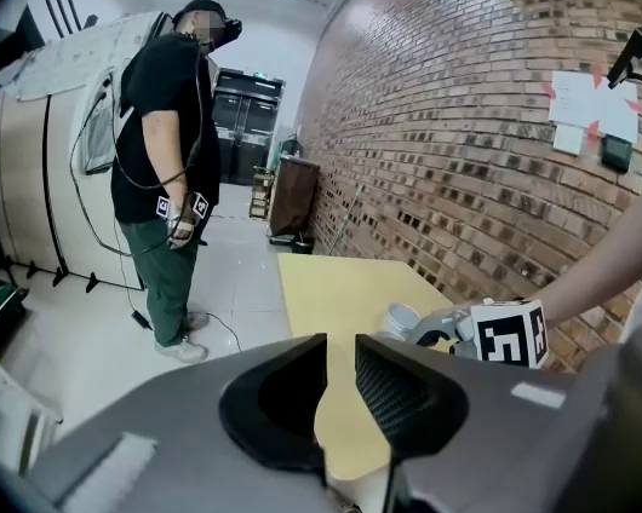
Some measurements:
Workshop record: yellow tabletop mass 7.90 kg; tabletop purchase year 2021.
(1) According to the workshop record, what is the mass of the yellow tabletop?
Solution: 7.90 kg
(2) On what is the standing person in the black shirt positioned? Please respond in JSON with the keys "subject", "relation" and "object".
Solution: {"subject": "person in black shirt", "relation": "on", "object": "floor"}
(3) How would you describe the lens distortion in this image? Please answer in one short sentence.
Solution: The image shows wide-angle distortion, with straight lines appearing curved.
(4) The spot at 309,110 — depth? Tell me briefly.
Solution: About 9.7 feet.
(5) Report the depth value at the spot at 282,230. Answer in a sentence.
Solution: That's 6.9 feet.
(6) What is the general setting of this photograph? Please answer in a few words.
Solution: An indoor workspace
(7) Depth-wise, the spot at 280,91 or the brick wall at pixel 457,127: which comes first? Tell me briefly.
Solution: Looks like the brick wall at pixel 457,127.
